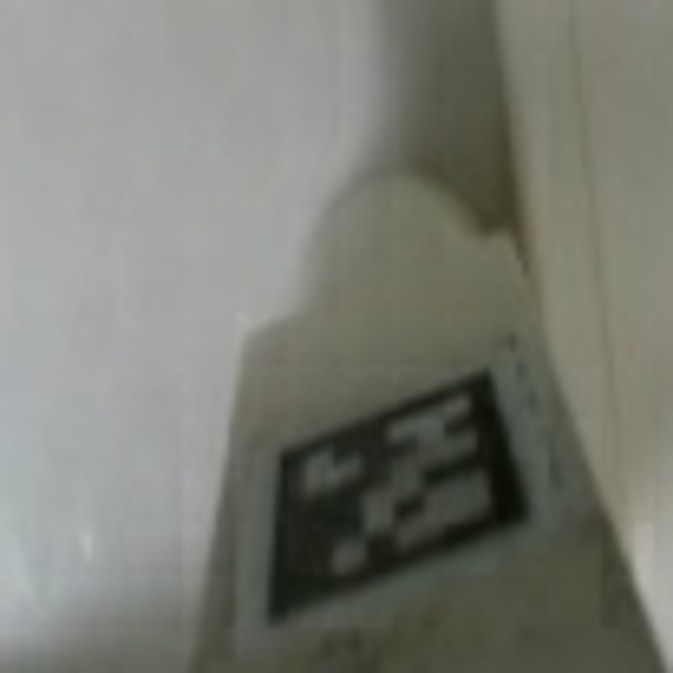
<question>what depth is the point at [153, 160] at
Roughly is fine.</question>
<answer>142 mm</answer>
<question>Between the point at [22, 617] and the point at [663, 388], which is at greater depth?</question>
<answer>the point at [22, 617]</answer>
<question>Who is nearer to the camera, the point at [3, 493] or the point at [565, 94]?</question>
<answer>the point at [565, 94]</answer>
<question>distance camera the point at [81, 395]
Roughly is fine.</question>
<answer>148 mm</answer>
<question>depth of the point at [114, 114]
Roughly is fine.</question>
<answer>142 mm</answer>
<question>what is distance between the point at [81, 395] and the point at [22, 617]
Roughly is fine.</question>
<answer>20 mm</answer>
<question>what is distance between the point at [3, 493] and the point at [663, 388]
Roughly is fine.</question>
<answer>90 mm</answer>
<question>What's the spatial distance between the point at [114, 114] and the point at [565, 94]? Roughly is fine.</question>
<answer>61 mm</answer>
